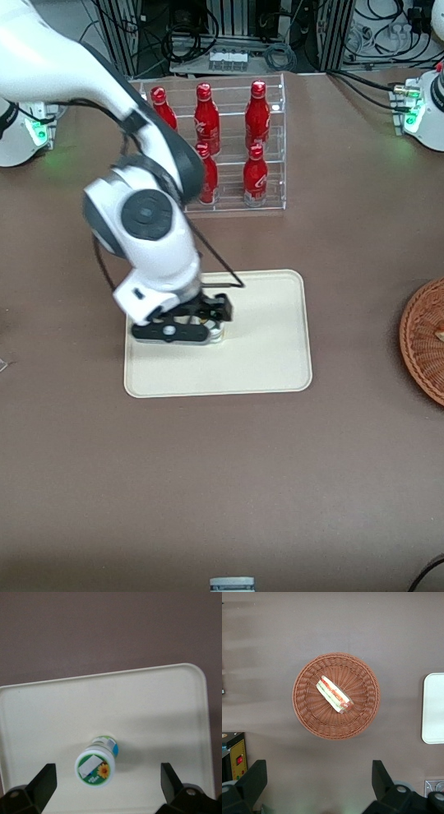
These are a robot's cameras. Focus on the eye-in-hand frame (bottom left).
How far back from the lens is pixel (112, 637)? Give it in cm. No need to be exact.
About 31 cm.
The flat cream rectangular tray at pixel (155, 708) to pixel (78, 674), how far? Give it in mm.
approx 150 mm
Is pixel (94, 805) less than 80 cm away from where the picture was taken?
yes
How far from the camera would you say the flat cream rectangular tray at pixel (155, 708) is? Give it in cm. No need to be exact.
Looks like 31 cm.
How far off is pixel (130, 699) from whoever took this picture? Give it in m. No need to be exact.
Estimated at 0.31 m.
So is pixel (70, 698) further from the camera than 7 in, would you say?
yes
